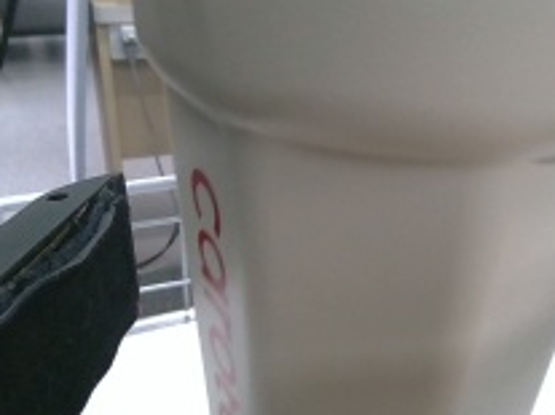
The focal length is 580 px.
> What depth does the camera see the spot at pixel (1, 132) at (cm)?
The camera is 254.6 centimetres from the spot at pixel (1, 132).
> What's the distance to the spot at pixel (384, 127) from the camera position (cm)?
Its depth is about 6.7 centimetres.
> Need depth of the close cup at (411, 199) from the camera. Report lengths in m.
About 0.074 metres.
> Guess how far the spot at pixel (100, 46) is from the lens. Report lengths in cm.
I'd say 138.9 centimetres.
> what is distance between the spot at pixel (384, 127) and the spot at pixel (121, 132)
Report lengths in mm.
Looks like 1511 millimetres.
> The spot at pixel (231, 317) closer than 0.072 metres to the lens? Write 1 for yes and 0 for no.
0
